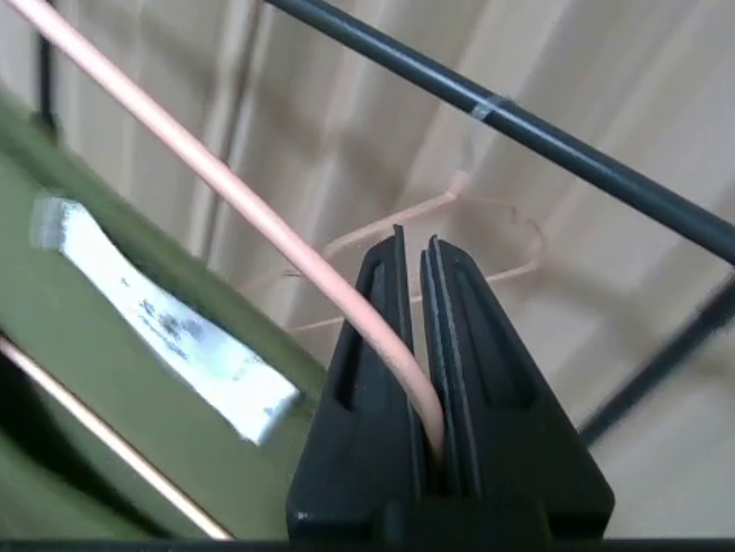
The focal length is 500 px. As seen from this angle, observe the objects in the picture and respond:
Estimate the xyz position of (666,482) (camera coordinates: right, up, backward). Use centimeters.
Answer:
(45.0, -30.9, -72.0)

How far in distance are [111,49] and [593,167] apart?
79.8 cm

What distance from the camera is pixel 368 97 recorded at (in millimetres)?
633

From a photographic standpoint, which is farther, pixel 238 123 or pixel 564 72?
pixel 238 123

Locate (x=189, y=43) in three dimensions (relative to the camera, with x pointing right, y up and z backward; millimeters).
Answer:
(-241, 316, -678)

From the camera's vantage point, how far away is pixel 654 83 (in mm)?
487

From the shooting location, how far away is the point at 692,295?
1.868ft

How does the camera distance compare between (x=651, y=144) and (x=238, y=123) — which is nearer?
(x=651, y=144)

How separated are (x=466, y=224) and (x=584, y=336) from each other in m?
0.22

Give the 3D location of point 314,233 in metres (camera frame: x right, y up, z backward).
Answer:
(-0.080, 0.064, -0.782)

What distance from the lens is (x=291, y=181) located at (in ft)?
2.44

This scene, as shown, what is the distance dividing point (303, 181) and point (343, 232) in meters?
0.10

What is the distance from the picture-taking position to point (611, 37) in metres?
0.50

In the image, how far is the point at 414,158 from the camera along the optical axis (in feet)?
2.08

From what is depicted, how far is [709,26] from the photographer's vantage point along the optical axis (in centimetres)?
43.8

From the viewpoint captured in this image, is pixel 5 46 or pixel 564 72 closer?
pixel 564 72

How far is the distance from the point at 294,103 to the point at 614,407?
1.738ft

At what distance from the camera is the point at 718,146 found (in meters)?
0.49

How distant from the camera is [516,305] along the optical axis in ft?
2.23

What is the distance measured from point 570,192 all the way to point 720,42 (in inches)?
7.84

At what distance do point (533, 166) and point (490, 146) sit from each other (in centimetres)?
5.7
